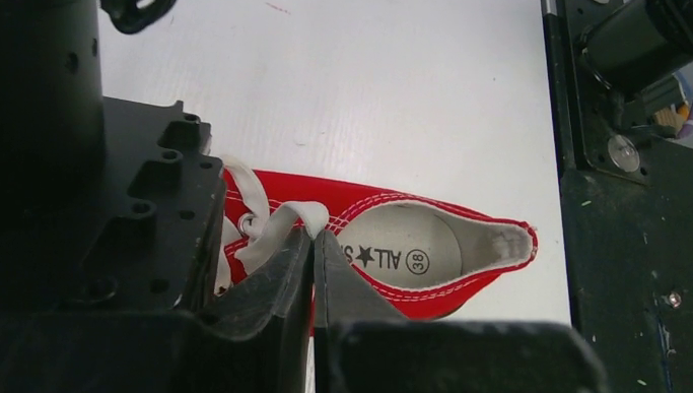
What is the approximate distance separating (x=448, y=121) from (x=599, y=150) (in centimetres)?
12.0

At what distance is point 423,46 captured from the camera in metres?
0.31

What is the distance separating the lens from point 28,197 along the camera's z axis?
0.07 m

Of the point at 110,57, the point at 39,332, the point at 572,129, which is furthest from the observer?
the point at 572,129

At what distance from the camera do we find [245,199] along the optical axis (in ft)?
0.56

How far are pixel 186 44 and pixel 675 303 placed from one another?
1.163 ft

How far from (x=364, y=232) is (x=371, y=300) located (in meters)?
0.14

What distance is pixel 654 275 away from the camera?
0.31 meters

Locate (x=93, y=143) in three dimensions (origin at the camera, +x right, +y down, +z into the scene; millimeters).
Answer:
(-50, -10, 84)

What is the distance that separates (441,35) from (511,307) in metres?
0.19

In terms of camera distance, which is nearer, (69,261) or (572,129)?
(69,261)

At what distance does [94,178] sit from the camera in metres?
0.09

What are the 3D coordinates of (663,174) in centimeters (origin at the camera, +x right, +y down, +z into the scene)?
(24.5, -1.7, 34.7)

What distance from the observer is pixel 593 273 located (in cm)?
29.2

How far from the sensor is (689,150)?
370 millimetres

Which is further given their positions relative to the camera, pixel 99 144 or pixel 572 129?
pixel 572 129

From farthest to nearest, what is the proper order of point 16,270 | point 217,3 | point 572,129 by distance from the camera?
point 572,129, point 217,3, point 16,270

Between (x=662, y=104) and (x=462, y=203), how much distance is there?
0.722ft

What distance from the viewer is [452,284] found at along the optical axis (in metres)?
0.21

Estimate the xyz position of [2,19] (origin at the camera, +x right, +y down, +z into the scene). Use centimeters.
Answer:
(-4.9, -2.5, 5.9)

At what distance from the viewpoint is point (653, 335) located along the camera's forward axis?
0.29m

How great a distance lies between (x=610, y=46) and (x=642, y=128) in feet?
0.22

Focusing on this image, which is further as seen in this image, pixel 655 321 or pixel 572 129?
pixel 572 129
